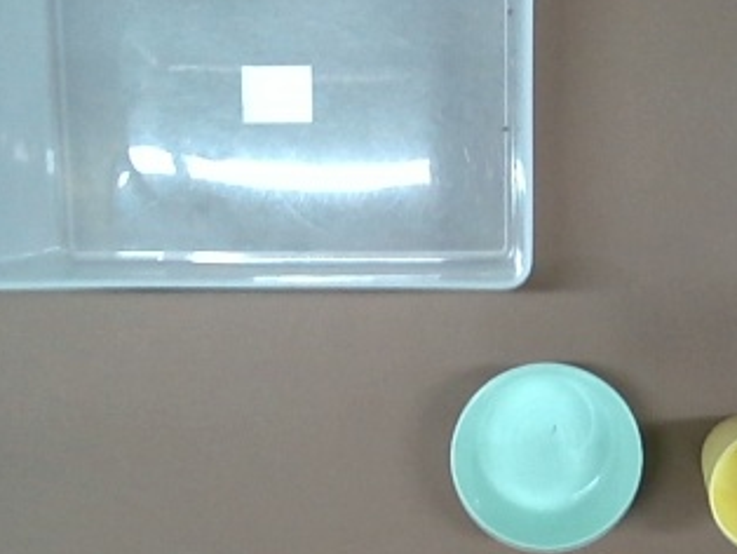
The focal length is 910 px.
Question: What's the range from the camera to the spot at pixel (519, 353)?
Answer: 590 mm

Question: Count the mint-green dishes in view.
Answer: There is one mint-green dish.

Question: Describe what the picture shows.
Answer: Seen from above, a clear plastic bin with a white square in it sits on a brown surface near a round mint-green dish, with part of a yellow cup at the right edge.

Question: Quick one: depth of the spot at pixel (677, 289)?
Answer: 570 mm

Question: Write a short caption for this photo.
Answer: A clear plastic bin and colorful dishware on a brown surface.

